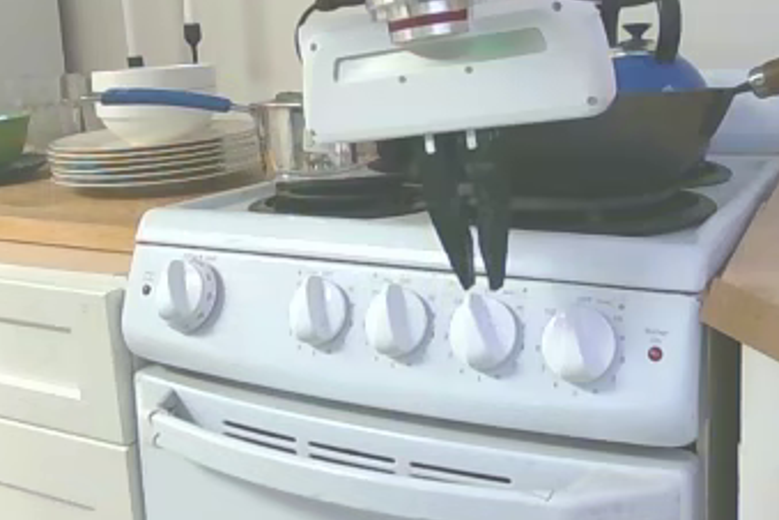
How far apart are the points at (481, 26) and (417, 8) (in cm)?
3.9
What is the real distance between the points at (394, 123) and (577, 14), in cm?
13.5
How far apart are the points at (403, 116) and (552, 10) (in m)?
0.117
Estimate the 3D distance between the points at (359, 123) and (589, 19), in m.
0.159
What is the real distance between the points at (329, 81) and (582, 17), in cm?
17.1
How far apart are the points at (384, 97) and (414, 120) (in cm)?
2.5
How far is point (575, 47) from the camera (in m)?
0.498
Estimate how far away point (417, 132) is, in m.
0.558
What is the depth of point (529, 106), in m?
0.520
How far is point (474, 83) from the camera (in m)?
0.534
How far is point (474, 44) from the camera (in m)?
0.533
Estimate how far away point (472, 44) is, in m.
0.534
